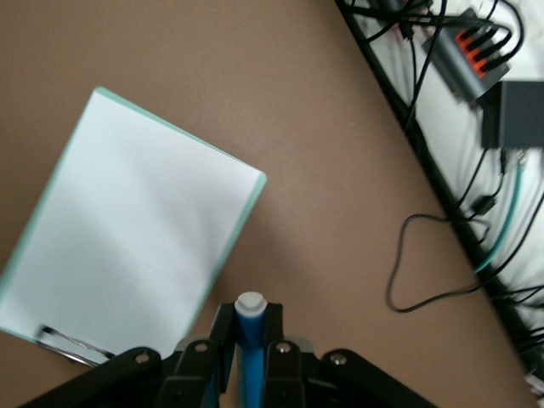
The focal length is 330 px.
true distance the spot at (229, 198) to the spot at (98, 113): 0.179 m
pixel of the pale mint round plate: not in frame
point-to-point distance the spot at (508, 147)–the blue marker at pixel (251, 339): 0.425 m
